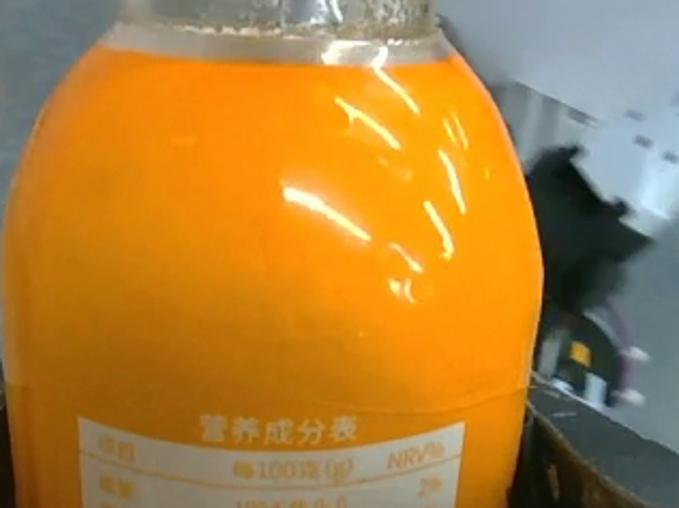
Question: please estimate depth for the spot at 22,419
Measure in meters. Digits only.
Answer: 0.087

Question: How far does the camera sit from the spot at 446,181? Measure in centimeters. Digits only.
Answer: 8.2

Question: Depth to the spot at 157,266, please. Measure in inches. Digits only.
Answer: 2.9

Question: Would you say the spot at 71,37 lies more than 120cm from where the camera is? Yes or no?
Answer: no

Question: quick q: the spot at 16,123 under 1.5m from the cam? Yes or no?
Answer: yes

